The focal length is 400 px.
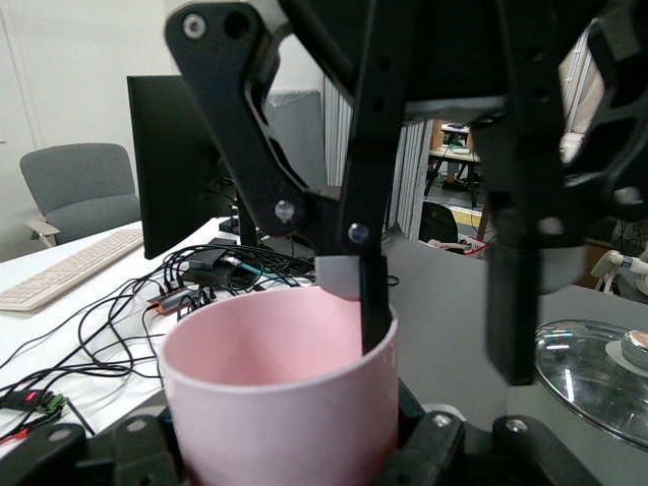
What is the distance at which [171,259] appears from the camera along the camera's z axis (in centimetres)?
95.9

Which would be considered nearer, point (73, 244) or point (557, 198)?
point (557, 198)

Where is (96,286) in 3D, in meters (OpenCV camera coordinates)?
(-0.532, 0.101, 0.917)

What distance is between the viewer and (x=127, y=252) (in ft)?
3.519

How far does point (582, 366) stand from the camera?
1.615ft

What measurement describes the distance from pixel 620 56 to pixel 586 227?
0.053 m

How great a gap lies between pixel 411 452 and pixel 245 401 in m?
0.040

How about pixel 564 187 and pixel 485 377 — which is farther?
pixel 485 377

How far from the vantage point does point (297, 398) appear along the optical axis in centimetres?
9.0

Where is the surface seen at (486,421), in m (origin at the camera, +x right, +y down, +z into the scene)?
(0.248, 0.272, 0.591)

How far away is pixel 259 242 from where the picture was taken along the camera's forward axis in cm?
103.4

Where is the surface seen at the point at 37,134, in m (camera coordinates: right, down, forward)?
(-1.415, -0.534, 1.943)

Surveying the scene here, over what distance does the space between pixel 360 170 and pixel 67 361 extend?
77.0cm

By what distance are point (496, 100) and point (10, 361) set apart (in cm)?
85.9

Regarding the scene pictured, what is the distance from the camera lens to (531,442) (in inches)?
3.84

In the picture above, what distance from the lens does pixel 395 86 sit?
0.103 meters

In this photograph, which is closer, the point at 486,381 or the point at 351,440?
the point at 351,440

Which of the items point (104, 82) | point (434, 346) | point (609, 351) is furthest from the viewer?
point (104, 82)

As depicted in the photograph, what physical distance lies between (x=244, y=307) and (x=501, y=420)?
0.094 m

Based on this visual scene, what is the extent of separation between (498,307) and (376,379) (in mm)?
57

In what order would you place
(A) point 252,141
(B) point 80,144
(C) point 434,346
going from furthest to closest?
(B) point 80,144
(C) point 434,346
(A) point 252,141

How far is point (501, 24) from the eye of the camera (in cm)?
10.4

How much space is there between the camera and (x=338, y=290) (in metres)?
0.128
